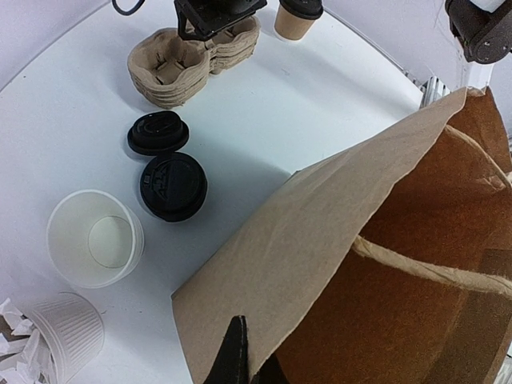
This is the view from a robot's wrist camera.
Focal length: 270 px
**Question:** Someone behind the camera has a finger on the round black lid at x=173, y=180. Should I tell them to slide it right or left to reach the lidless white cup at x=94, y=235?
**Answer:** left

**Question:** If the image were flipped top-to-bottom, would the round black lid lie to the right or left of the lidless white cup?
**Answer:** right

